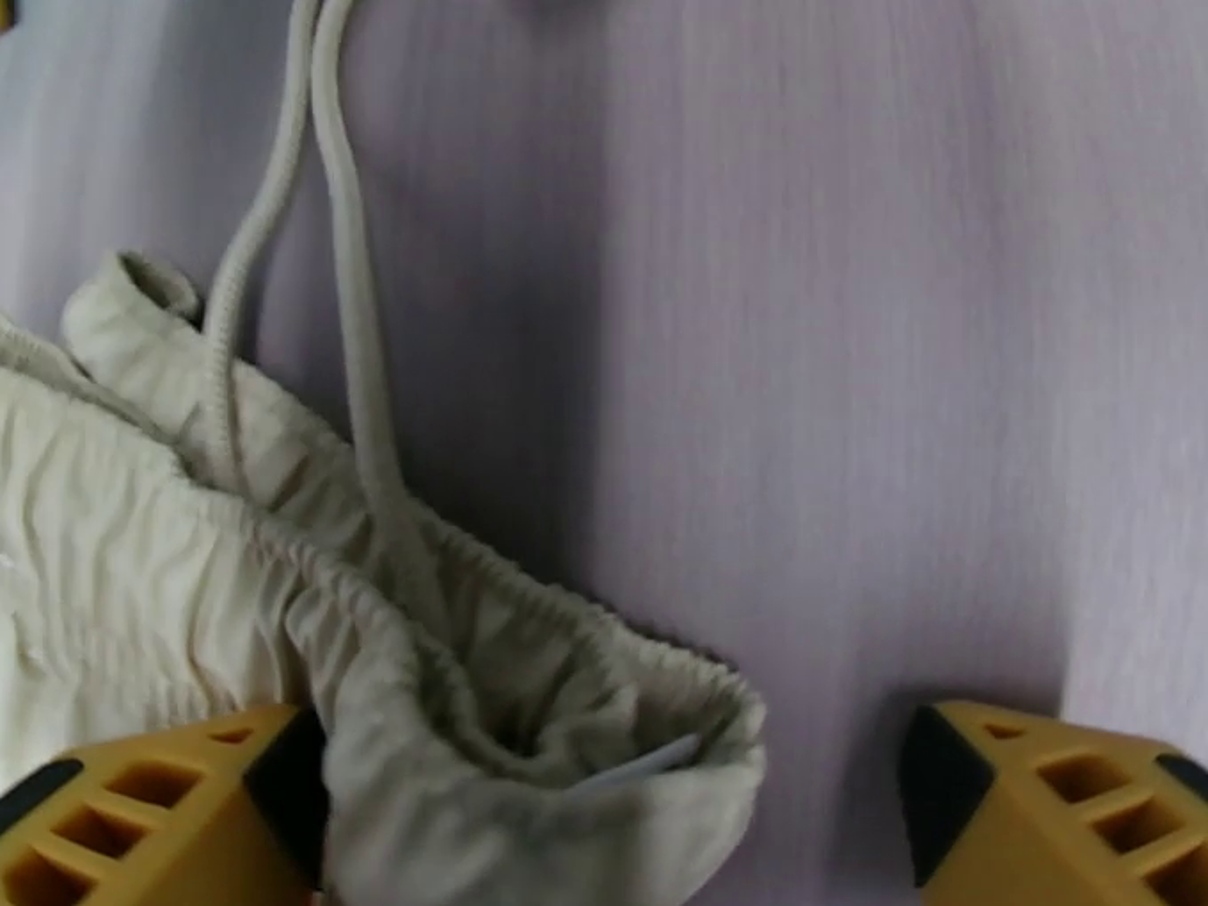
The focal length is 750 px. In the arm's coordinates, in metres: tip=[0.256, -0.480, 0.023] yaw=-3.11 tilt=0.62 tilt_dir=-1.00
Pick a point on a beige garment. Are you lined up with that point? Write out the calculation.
Beige garment: at (82, 594)
Where the gripper would land, going straight down: (610, 773)
Gap right in the picture ≈ -0.091 m
Gap up in the picture ≈ 0.016 m
Picture right, in the arm's axes = (cos(yaw), sin(yaw)) = (cos(-3.11), sin(-3.11)) = (-1.000, -0.032)
Picture up, in the arm's axes = (-sin(yaw), cos(yaw)) = (0.032, -1.000)
Move = gap right × picture right + gap up × picture up = -0.091 × (-1.000, -0.032) + 0.016 × (0.032, -1.000) = (0.092, -0.013) m
Target = tip + move = (0.256, -0.480) + (0.092, -0.013) = (0.348, -0.493) m
Distance to move = √(0.092² + (-0.013)²) = 0.093 m
Lined up (within 0.02 m)? 0.093 ≥ 0.02, so no
